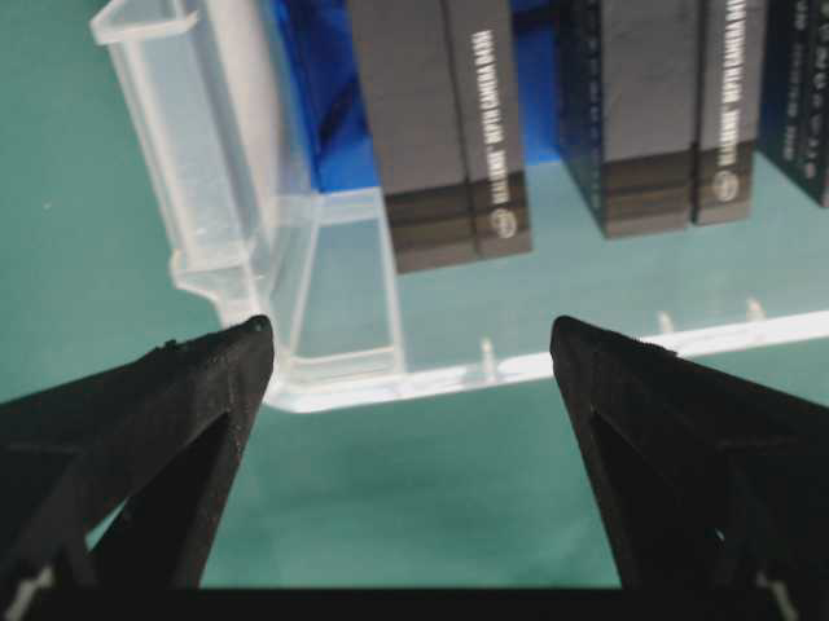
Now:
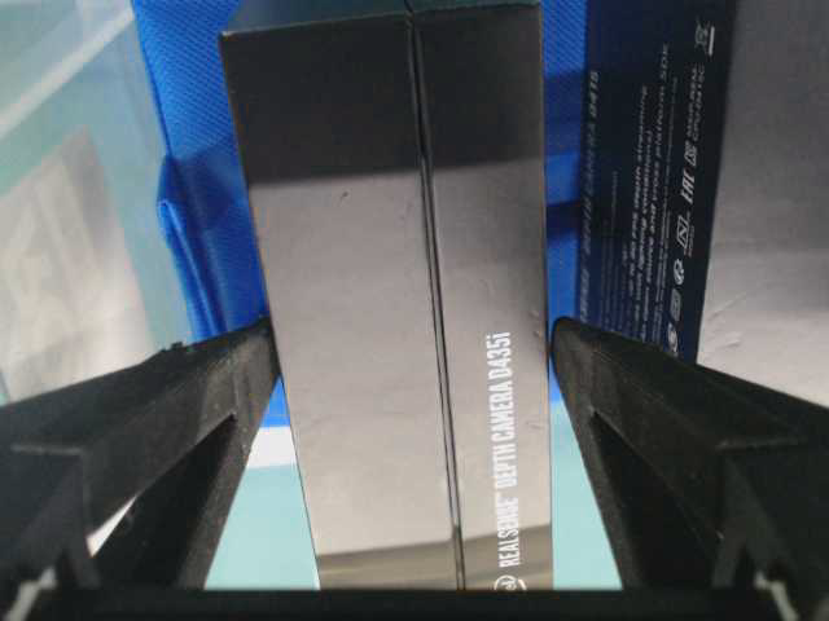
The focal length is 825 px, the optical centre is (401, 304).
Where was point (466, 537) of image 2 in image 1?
[473, 181]
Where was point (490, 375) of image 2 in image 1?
[477, 62]
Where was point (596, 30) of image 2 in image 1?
out of view
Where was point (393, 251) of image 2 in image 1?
out of view
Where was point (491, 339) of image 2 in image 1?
[477, 36]
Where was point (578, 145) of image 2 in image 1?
out of view
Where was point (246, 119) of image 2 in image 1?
out of view
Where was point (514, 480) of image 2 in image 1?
[500, 137]
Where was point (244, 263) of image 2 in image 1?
[321, 56]
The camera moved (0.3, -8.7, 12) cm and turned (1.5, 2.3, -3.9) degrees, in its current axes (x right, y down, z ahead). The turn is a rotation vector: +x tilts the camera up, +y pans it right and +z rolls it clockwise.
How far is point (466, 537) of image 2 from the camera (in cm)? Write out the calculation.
In image 1: (473, 181)
Lens distortion: small
Without the rotation = (473, 181) rotated by (-1.5, -2.3, 3.9) degrees = (447, 207)
Parallax in y = 207 - 537 = -330 px
Pixels from centre = 207 - 304 = -97 px
Depth = (focal length * move down - pixels from centre * move ahead) / parallax = (825 * (-8.7) - (-97) * 12) / (-330) = (-7177.5 - (-1164)) / (-330) = -6013.5 / (-330) = 18.2 cm
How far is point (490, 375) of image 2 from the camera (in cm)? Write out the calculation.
In image 1: (477, 62)
Lens distortion: small
Without the rotation = (477, 62) rotated by (-1.5, -2.3, 3.9) degrees = (459, 91)
Parallax in y = 91 - 375 = -284 px
Pixels from centre = 91 - 304 = -213 px
Depth = (focal length * move down - pixels from centre * move ahead) / parallax = (825 * (-8.7) - (-213) * 12) / (-284) = (-7177.5 - (-2556)) / (-284) = -4621.5 / (-284) = 16.3 cm
